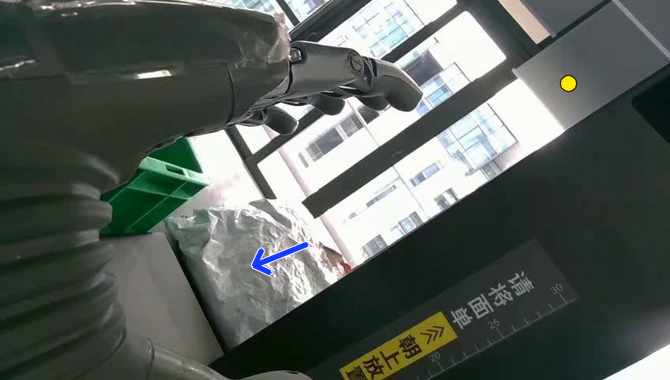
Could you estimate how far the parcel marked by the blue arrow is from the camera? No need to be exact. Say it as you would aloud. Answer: Forty-two centimetres.
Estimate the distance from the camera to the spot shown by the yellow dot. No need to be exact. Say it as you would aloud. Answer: Two hundred forty-one centimetres.
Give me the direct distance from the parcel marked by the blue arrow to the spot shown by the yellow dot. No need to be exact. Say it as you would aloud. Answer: Two hundred seventy-nine centimetres.
